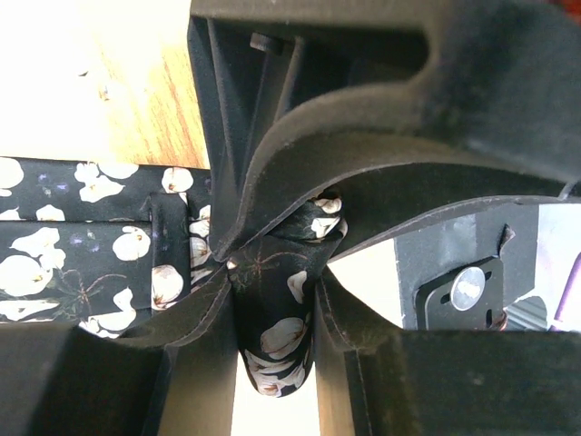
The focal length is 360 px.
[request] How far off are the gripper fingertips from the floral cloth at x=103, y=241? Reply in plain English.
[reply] 0.067 meters from the fingertips.
